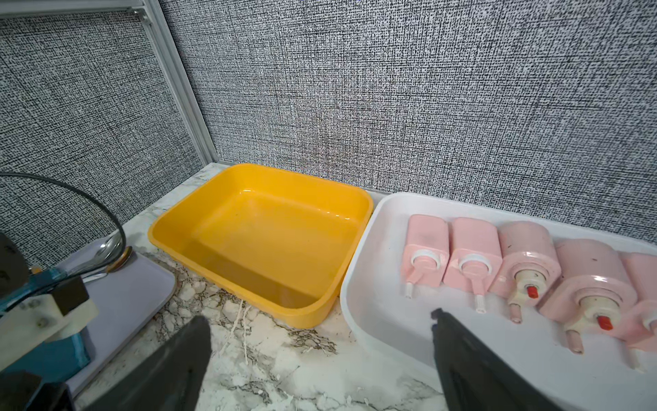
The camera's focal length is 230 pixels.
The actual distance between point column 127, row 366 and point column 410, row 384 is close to 368 mm.
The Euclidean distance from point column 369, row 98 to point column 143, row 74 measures 565 mm.
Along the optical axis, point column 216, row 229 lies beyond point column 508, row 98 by 113 mm.
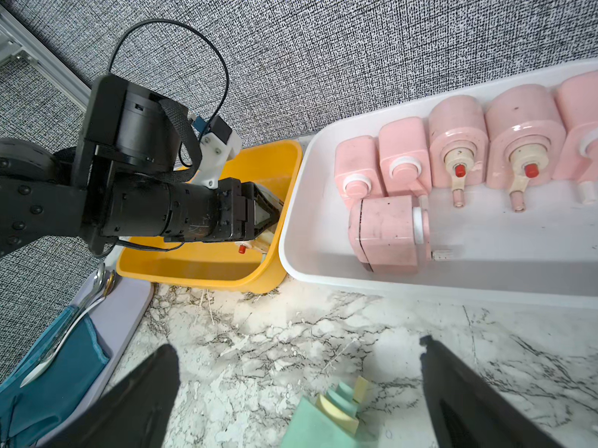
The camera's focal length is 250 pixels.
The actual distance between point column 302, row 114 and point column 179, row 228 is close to 404 mm.
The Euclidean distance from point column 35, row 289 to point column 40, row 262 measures 60 mm.
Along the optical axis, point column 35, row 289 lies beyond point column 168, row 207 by 373 mm.
